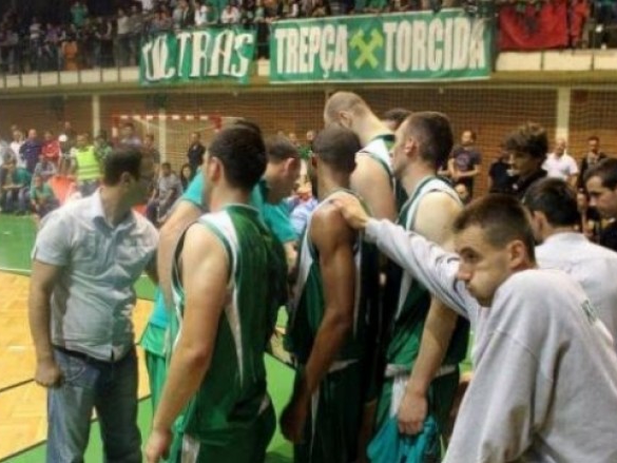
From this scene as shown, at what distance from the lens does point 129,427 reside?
10.6ft

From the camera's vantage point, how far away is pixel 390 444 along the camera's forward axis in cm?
260

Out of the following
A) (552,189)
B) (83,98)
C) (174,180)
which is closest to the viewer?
(552,189)

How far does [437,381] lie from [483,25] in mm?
10258

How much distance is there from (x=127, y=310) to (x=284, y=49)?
39.8 ft

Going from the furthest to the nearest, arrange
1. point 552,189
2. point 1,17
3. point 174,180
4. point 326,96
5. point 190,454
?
point 1,17 → point 326,96 → point 174,180 → point 552,189 → point 190,454

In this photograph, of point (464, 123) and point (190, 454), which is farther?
point (464, 123)

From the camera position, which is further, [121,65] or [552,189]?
[121,65]

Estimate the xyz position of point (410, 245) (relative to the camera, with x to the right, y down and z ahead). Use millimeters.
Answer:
(313, 42, 2331)

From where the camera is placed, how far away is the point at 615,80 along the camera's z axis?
1236 cm

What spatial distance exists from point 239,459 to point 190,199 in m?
0.95

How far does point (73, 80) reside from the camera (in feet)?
66.3

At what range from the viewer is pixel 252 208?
7.52 feet

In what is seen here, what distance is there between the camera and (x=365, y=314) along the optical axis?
2.74 metres

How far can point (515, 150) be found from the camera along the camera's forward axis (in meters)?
3.79

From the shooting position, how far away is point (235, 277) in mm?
2171

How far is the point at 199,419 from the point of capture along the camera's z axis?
2.25m

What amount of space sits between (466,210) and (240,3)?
16071 millimetres

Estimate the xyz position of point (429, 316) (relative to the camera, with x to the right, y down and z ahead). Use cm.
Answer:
(39, 27, 245)

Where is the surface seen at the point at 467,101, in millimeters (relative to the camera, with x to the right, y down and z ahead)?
(3028, -2466, 14470)

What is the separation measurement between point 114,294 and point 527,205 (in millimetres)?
1638

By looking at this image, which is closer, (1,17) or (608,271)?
(608,271)

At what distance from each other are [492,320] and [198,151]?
639cm
